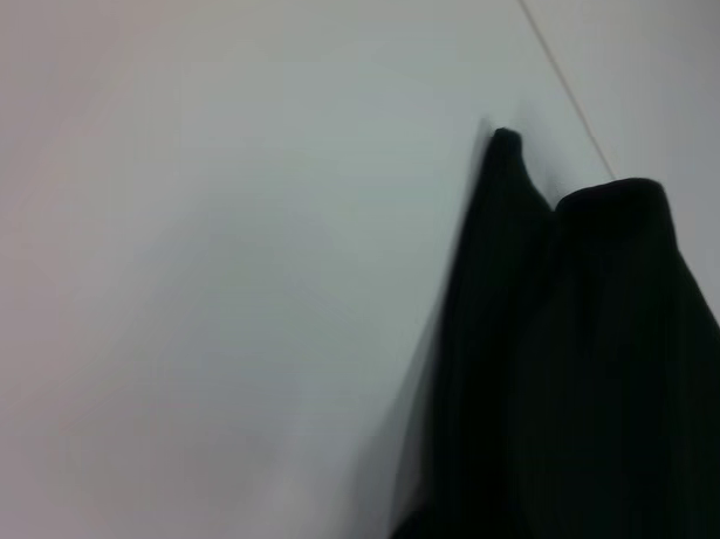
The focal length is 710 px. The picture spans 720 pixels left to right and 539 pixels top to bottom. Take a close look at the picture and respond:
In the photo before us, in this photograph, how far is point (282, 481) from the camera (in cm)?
16.8

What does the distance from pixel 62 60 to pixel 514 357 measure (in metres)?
0.17

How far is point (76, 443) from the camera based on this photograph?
13.2 cm

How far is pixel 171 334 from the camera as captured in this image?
15.2 centimetres

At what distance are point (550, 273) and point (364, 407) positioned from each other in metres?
0.12

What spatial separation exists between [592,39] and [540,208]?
6.50 inches

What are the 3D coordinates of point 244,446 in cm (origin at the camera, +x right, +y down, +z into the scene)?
(-2.6, 4.0, 16.1)

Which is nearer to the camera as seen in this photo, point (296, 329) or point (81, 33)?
point (81, 33)

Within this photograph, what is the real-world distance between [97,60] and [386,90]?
107mm

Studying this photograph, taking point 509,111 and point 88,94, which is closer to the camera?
point 88,94

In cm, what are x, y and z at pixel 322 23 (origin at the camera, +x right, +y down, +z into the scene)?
(-1.1, -7.4, 21.6)

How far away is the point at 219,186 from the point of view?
171 millimetres

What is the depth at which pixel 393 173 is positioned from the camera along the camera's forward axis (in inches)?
9.05

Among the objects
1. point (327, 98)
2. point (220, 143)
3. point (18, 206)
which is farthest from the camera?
point (327, 98)

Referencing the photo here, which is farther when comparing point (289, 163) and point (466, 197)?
point (466, 197)

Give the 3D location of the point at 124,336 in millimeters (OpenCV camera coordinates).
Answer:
(-47, 13, 144)

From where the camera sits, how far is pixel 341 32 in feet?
0.73

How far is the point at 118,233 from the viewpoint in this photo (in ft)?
0.48

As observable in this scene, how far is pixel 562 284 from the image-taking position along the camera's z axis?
27.7 cm

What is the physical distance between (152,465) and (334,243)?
0.08 metres

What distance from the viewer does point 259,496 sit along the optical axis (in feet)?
0.53

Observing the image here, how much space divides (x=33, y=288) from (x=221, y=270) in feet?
0.15

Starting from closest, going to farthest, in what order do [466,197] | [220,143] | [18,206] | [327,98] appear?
[18,206] → [220,143] → [327,98] → [466,197]
